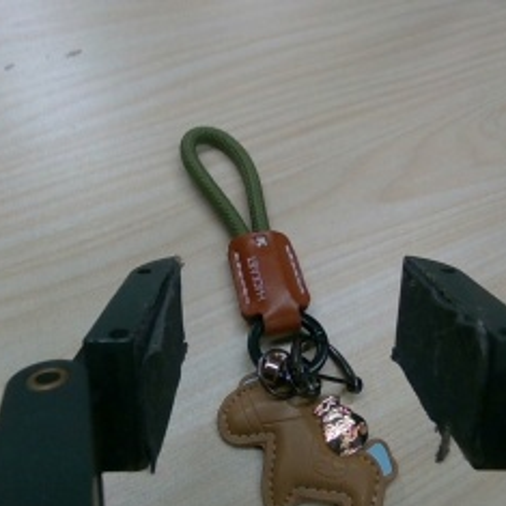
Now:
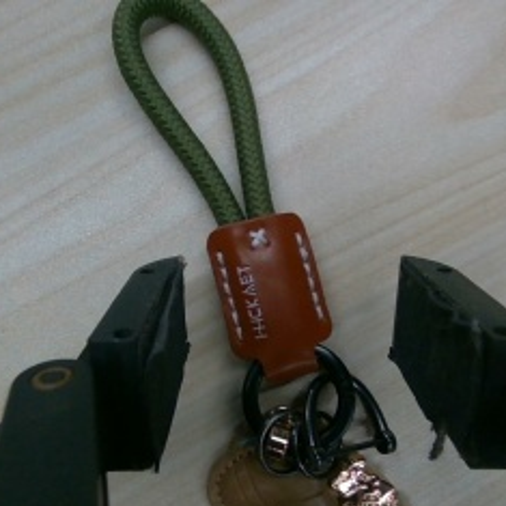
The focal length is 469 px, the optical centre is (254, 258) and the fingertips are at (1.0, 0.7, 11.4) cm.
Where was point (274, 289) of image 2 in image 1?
[271, 271]
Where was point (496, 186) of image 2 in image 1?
[415, 236]
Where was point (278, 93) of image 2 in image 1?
[276, 183]
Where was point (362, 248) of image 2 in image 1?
[330, 266]
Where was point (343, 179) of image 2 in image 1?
[315, 227]
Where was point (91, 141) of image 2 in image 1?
[154, 202]
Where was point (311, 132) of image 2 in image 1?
[294, 204]
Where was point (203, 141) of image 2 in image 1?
[227, 197]
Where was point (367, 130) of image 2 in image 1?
[329, 204]
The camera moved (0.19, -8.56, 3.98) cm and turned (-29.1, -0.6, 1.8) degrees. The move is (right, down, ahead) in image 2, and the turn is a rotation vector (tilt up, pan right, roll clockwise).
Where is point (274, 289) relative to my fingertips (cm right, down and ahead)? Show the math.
Match in image 1: (271, 271)
Lens distortion: small
Corrected for the turn = (271, 271) rotated by (29.1, 0.6, -1.8) degrees = (275, 13)
Parallax in y = 13 − 289 = -276 px
Pixels from centre = 13 − 258 = -245 px
Depth = (focal length × move down − pixels from centre × move ahead) ÷ parallax = (469 × (-8.56) − (-245) × 3.98) ÷ (-276) = (-4014.64 − (-975.1)) ÷ (-276) = -3039.54 ÷ (-276) = 11.0 cm
Right of the camera = (x − centre x) × depth ÷ focal length = (274 − 254) × 11.0 ÷ 469 = 0.5 cm
Down from the camera = (y − centre y) × depth ÷ focal length = (289 − 258) × 11.0 ÷ 469 = 0.7 cm
From the fingertips = (right, down, depth) − fingertips = (0.5, 0.7, 11.0) − (1.0, 0.7, 11.4) = (-0.5, 0.0, -0.4) cm
Between the fingers? yes
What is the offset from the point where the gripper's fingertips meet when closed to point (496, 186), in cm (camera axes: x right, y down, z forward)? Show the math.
Match in image 1: (415, 236)
Lens distortion: small
Corrected for the turn = (415, 236) rotated by (29.1, 0.6, -1.8) degrees = (445, -40)
Parallax in y = -40 − 186 = -226 px
Pixels from centre = -40 − 258 = -298 px
Depth = (focal length × move down − pixels from centre × move ahead) ÷ parallax = (469 × (-8.56) − (-298) × 3.98) ÷ (-226) = (-4014.64 − (-1186.04)) ÷ (-226) = -2828.6 ÷ (-226) = 12.5 cm
Right of the camera = (x − centre x) × depth ÷ focal length = (496 − 254) × 12.5 ÷ 469 = 6.4 cm
Down from the camera = (y − centre y) × depth ÷ focal length = (186 − 258) × 12.5 ÷ 469 = -1.9 cm
From the fingertips = (right, down, depth) − fingertips = (6.4, -1.9, 12.5) − (1.0, 0.7, 11.4) = (5.4, -2.6, 1.1) cm
Between the fingers? no
